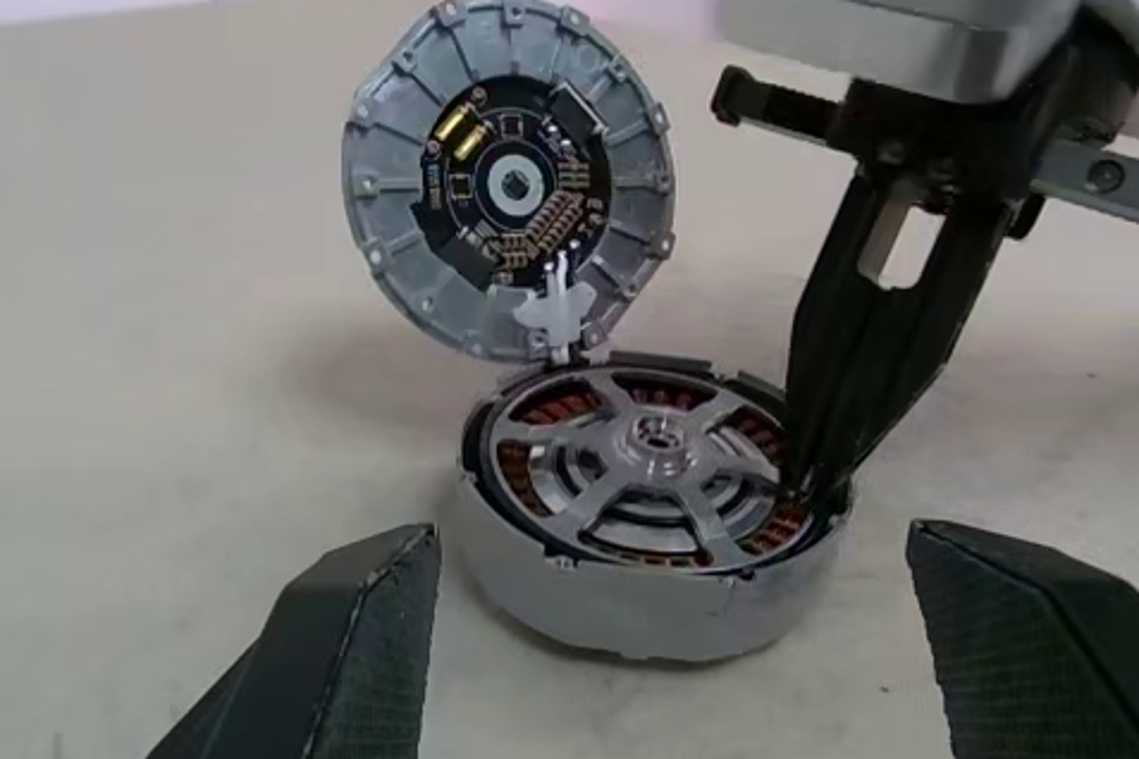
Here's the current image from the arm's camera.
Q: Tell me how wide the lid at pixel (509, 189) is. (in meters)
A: I'd say 0.08 m.
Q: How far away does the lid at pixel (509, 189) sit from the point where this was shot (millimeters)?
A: Maybe 232 mm.
